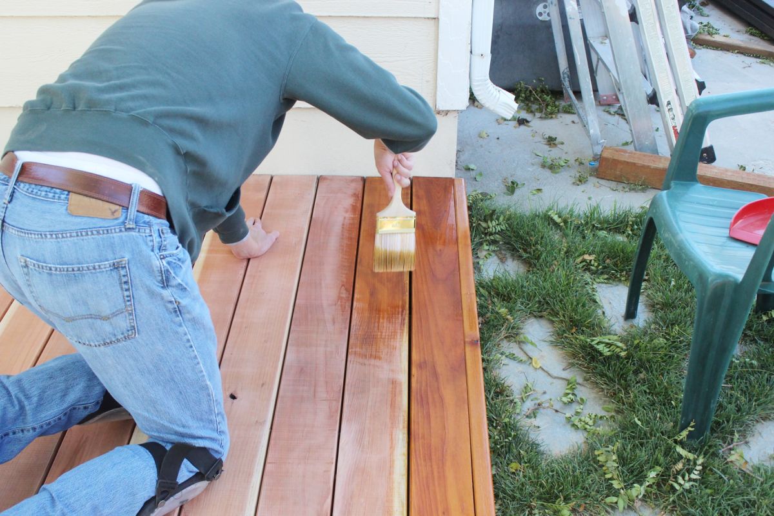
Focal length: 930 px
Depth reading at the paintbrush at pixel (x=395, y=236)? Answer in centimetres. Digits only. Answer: 223
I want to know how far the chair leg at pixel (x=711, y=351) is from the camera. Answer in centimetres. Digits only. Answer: 193
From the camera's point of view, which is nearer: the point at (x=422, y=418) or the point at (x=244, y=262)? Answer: point at (x=422, y=418)
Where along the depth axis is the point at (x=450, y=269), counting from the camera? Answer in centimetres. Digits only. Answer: 229
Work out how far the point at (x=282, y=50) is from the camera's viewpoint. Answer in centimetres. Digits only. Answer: 164
